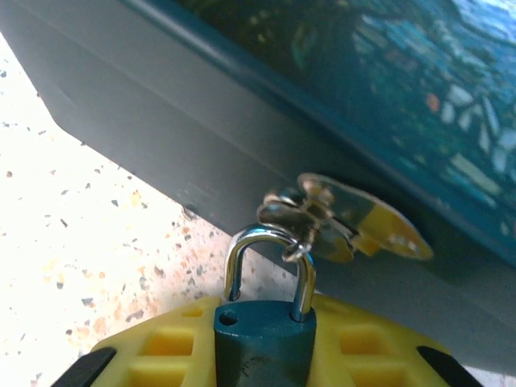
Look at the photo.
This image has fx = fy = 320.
Suppose the hasp seen at x=363, y=222 is pushed on its right side, camera view. Does it slide toward the padlock seen at x=264, y=343? Return JSON.

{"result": "yes"}

To slide the hasp seen at x=363, y=222 away from the padlock seen at x=264, y=343, which way should I push it, right or left, from the camera's view? Return JSON.

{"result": "right"}

